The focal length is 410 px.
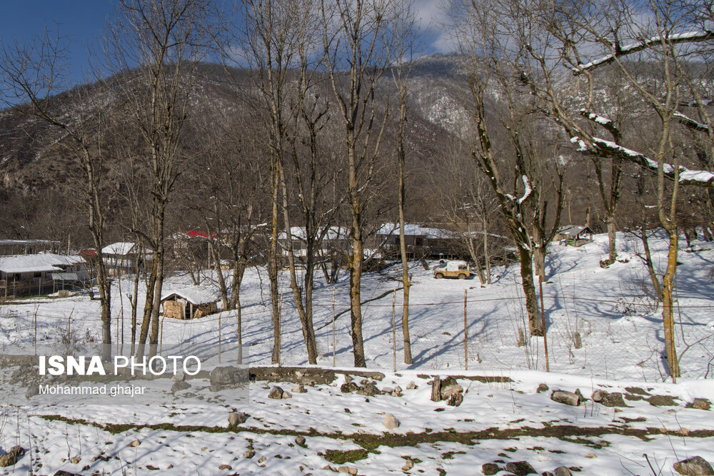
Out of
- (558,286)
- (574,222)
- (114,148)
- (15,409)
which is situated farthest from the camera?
(574,222)

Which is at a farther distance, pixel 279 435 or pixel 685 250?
pixel 685 250

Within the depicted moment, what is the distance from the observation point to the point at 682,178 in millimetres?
7480

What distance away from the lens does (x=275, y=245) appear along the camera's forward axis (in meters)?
10.2

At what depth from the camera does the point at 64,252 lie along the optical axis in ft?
154

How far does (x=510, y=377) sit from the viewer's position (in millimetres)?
6781

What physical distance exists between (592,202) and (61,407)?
121 ft

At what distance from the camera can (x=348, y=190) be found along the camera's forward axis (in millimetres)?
10062

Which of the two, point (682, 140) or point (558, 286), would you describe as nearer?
point (682, 140)

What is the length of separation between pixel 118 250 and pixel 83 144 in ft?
114

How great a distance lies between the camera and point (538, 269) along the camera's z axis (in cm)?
1576

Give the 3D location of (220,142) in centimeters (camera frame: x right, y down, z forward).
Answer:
(-640, -450, 1922)

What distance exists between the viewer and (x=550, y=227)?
41500 millimetres

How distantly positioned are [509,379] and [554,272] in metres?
22.7

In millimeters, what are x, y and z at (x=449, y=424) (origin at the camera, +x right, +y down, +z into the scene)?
(1231, 2481, 5438)

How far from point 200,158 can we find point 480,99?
14.5 m

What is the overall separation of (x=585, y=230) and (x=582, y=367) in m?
39.9

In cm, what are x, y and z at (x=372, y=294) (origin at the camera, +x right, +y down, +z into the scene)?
(99, 363, 2627)

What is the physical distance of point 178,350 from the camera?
634 inches

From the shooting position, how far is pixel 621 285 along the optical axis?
61.9ft

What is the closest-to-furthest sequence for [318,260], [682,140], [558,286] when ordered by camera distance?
[682,140] → [558,286] → [318,260]

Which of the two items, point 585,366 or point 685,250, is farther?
point 685,250

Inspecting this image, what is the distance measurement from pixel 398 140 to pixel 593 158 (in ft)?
31.9
